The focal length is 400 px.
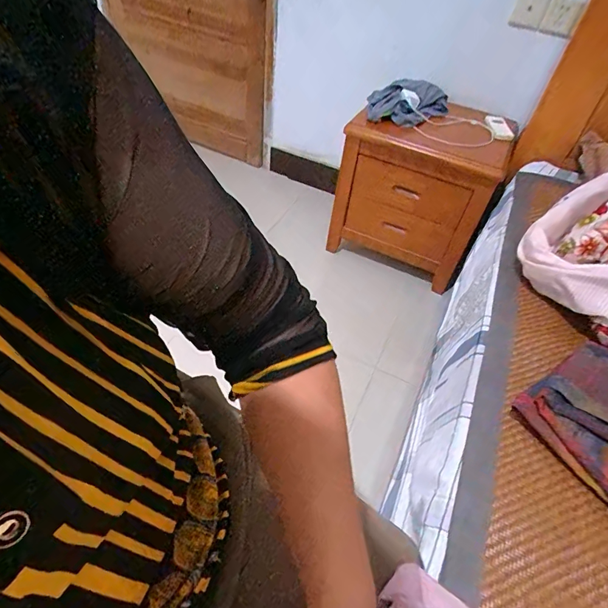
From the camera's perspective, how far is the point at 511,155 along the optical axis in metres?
1.23

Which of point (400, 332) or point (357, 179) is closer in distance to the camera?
point (357, 179)

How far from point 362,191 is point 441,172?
0.993ft

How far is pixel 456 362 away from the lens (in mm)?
773

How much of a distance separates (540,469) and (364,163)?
1089 mm

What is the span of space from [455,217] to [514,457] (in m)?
0.91

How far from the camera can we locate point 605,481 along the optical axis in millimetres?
523

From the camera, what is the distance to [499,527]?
50.0 centimetres

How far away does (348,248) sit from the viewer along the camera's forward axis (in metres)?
1.63

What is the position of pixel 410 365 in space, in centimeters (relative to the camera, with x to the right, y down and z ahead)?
(43.8, 25.2, 164.9)

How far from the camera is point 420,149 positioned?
120.3 centimetres

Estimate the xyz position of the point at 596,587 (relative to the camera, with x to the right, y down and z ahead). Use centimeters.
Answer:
(33.8, 32.8, 46.2)

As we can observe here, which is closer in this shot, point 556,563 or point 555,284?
point 556,563

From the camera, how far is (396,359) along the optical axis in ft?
5.54

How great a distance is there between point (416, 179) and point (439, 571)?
3.526 ft

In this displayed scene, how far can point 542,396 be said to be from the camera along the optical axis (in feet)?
1.86

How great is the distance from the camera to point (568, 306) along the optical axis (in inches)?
27.85

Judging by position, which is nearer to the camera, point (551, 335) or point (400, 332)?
point (551, 335)

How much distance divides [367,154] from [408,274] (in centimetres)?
48.5

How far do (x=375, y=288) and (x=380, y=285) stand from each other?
0.096 ft

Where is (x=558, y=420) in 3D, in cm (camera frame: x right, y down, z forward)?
(35.5, 16.2, 55.7)

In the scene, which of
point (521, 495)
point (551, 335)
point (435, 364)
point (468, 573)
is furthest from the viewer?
point (435, 364)

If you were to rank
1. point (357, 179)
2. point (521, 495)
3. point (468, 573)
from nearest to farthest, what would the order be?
1. point (468, 573)
2. point (521, 495)
3. point (357, 179)
